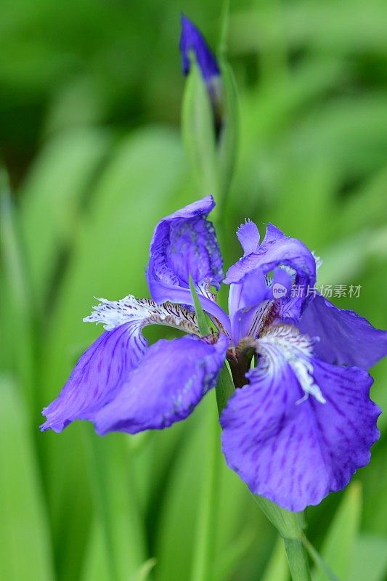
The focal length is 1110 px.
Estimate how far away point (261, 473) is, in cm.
25.9
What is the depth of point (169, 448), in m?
0.504
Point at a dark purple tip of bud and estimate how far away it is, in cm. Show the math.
Location: (198, 50)
Endpoints: (181, 14), (210, 80)
Span in the image = sqrt((210 - 181)^2 + (80 - 14)^2) = 72 px
Actual span ≈ 2.5 cm
Distance = focal length * actual span / span in the image = 1110 * 2.5 / 72 = 38.5 cm
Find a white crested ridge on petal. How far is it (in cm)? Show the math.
Location: (141, 314)
Endpoints: (85, 317), (195, 318)
Span in the image = sqrt((195 - 85)^2 + (318 - 317)^2) = 110 px
Actual span ≈ 3.1 cm
Distance = focal length * actual span / span in the image = 1110 * 3.1 / 110 = 31.3 cm
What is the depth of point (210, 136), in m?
0.394
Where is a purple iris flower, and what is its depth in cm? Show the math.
Location: (262, 327)
Endpoints: (102, 301), (375, 423)
Span in the image = sqrt((375 - 102)^2 + (423 - 301)^2) = 299 px
Actual span ≈ 7.6 cm
Distance = focal length * actual span / span in the image = 1110 * 7.6 / 299 = 28.2 cm
